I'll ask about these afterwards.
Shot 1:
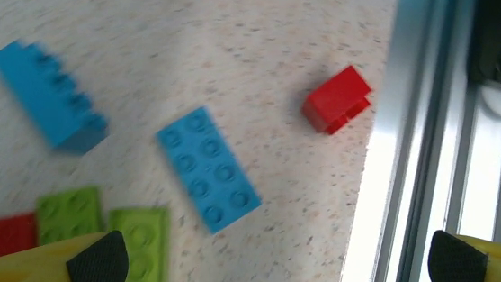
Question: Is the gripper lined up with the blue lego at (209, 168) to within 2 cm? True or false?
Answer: False.

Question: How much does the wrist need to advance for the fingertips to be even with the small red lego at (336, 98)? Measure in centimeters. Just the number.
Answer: 10.8

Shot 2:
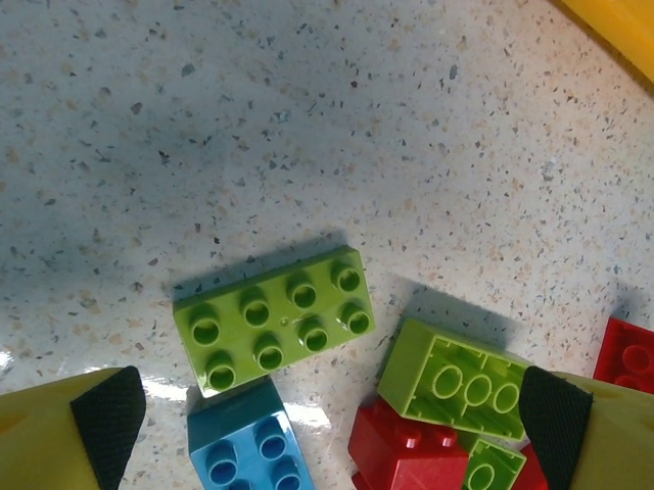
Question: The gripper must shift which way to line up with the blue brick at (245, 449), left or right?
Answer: left

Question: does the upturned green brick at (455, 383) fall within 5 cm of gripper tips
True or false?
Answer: False.

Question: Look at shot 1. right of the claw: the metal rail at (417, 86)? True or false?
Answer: True.

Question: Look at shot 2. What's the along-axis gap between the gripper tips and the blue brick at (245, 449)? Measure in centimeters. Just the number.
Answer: 1.3

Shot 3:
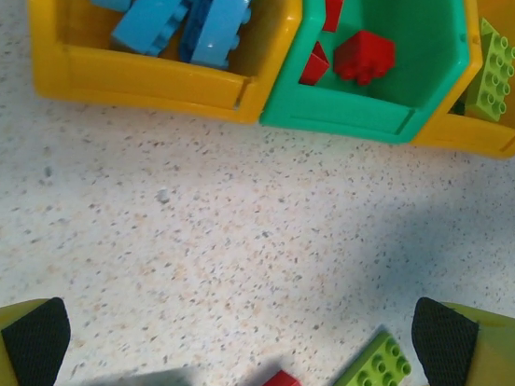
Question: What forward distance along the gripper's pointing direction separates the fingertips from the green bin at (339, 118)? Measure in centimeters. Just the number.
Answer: 15.7

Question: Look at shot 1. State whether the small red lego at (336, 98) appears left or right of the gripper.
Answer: right

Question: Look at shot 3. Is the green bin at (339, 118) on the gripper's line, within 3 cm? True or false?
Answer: False.

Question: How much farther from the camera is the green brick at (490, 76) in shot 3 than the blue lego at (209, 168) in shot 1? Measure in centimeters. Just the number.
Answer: 8.7

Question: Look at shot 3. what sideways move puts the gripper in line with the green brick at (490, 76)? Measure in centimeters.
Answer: 19.2 right

